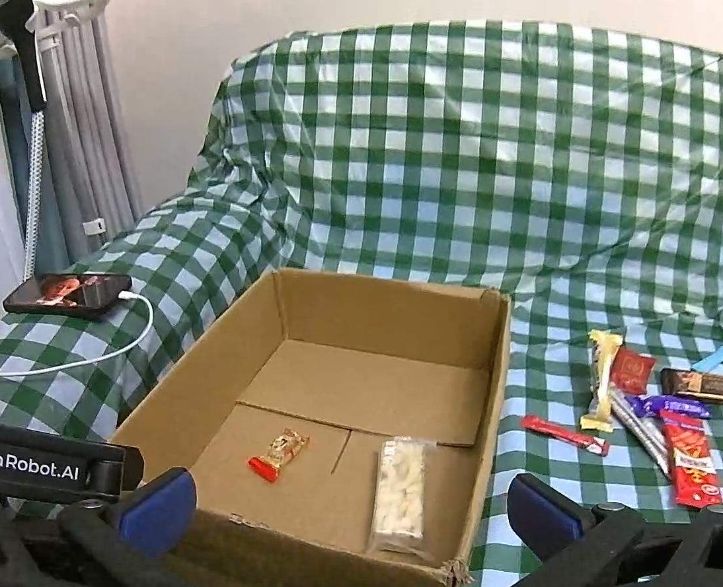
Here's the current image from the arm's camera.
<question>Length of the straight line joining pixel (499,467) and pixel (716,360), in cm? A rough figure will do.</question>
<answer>39cm</answer>
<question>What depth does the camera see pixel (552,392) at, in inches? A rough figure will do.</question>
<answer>22in</answer>
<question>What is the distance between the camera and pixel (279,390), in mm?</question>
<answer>545mm</answer>
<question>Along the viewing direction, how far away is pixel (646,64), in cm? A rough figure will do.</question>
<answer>66cm</answer>
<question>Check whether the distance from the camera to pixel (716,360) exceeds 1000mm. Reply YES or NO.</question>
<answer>NO</answer>
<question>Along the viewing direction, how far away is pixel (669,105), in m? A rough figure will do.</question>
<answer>0.66m</answer>
